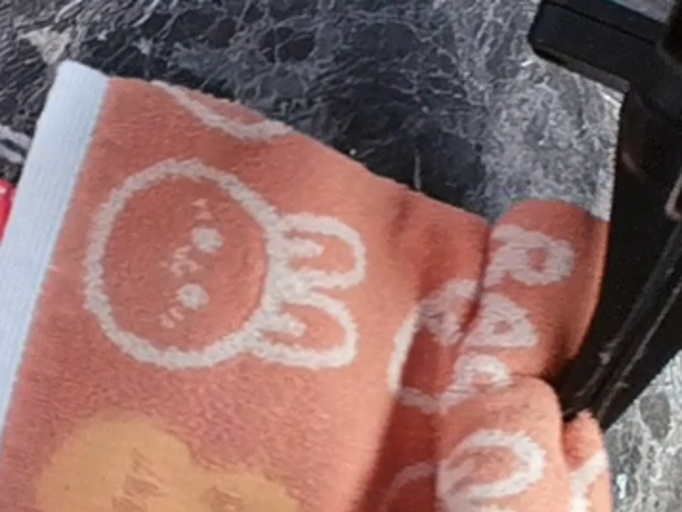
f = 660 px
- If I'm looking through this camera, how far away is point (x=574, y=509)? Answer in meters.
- 0.127 m
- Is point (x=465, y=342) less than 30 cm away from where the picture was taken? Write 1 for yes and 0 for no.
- 1
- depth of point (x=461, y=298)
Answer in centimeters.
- 16.4 cm
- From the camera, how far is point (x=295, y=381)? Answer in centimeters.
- 14.8 cm
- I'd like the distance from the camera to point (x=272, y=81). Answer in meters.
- 0.197 m
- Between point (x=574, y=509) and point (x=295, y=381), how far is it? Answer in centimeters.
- 6.9 cm
